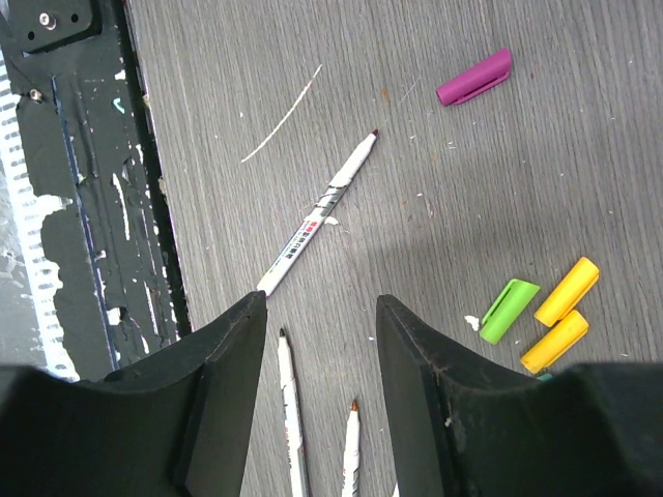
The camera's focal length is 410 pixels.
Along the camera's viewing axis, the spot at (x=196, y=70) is 27.5cm out.
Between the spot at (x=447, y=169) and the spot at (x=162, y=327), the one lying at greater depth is the spot at (x=162, y=327).
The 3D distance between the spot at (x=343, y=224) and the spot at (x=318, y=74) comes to 9.6cm.
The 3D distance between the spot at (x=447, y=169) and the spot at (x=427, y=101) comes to 4.2cm.
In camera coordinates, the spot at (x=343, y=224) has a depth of 25.9cm.
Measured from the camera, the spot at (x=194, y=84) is 27.6cm away.
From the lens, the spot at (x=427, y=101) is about 24.0cm away.
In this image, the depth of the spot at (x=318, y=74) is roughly 25.4cm.
